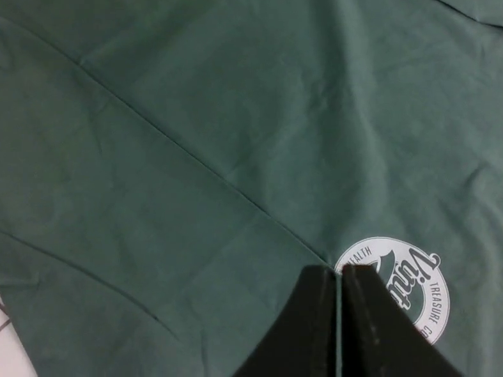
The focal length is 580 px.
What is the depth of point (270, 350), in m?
0.083
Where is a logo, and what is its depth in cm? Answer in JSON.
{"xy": [407, 267], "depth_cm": 38.4}
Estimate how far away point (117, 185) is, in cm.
39.6
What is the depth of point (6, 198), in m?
0.402
